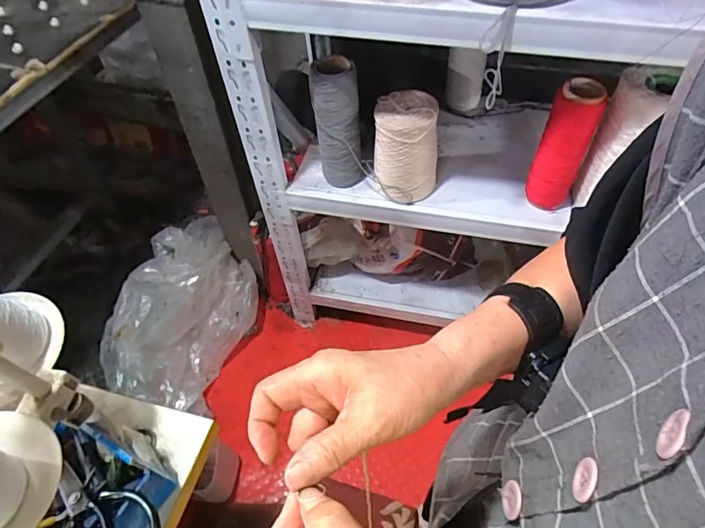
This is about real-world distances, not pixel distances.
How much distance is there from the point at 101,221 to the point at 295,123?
95.7cm

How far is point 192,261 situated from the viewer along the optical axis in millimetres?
1343

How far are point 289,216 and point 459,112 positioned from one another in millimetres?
561

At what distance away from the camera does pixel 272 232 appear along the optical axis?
1250 millimetres

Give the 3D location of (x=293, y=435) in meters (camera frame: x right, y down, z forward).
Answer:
(-0.035, 0.105, 0.282)

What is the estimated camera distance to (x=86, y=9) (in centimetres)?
108.4

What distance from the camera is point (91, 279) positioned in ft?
5.00

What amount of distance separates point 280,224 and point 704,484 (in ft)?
3.58

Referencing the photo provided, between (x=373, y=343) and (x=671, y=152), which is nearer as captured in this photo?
(x=671, y=152)

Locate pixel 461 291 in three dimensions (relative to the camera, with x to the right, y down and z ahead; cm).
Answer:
(34.2, 8.6, 141.2)

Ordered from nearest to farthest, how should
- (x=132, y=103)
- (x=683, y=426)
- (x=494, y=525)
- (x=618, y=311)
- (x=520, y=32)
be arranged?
(x=683, y=426), (x=618, y=311), (x=494, y=525), (x=520, y=32), (x=132, y=103)

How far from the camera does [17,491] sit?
0.38 m

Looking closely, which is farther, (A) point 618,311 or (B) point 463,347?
(B) point 463,347

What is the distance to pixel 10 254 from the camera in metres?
1.74

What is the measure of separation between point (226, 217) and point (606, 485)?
1.33 meters

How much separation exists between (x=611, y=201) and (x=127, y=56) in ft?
5.74

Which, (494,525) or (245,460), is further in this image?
(245,460)

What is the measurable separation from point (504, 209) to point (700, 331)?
868mm

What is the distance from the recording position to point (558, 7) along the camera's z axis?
0.69m

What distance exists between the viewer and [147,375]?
1.32m

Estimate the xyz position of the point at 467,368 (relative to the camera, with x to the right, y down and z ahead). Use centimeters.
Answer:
(7.4, 6.8, 29.3)

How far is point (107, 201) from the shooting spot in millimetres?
1765

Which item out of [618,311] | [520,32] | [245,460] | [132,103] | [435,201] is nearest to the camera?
[618,311]
